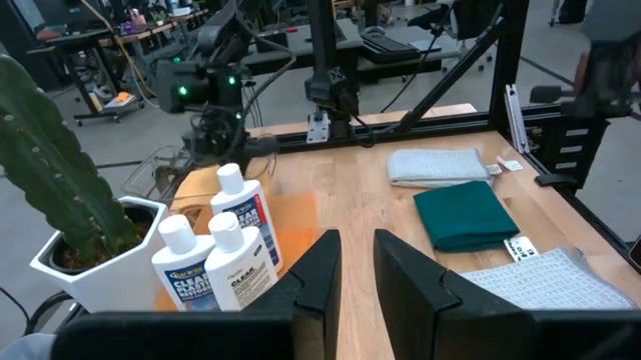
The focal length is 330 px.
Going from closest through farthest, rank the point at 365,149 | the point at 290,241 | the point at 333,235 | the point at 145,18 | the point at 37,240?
the point at 333,235
the point at 290,241
the point at 365,149
the point at 37,240
the point at 145,18

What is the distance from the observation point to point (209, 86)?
0.464m

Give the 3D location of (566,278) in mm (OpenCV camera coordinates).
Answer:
(279, 110, 369)

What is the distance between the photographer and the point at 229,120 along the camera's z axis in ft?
1.529

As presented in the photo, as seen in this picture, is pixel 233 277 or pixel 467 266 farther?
pixel 467 266

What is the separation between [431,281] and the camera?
0.068 meters

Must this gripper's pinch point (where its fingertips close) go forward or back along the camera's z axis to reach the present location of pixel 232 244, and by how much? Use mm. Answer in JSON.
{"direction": "forward", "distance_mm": 187}

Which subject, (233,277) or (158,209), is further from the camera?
(158,209)

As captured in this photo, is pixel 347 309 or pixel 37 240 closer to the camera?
pixel 347 309

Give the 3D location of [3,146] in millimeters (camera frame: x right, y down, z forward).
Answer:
(-279, -32, 281)

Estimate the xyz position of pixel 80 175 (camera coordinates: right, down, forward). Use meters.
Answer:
(-0.245, -0.008, 0.324)

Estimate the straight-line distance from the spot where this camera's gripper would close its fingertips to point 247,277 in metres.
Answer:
0.235

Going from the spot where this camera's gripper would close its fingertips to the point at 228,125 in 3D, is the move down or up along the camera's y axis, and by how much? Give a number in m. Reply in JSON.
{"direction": "up", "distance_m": 0.102}

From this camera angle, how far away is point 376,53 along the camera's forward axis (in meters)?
1.080

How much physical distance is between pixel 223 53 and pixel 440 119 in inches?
20.75

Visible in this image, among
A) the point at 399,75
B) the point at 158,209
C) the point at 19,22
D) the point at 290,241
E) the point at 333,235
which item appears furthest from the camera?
the point at 19,22

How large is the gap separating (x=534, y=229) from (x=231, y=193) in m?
0.429

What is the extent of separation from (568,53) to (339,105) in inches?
153.48

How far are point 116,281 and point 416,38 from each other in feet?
3.996

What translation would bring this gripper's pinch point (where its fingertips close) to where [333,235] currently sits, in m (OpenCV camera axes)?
(-0.007, -0.003, -0.009)

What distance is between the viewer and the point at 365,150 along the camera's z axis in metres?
0.734

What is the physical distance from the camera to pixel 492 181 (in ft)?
1.859

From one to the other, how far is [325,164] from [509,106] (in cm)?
40.3

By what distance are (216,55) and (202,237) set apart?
0.922 feet

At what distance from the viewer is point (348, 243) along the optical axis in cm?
50.1

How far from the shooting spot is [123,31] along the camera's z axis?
3.830 meters

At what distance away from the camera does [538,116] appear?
0.721 meters
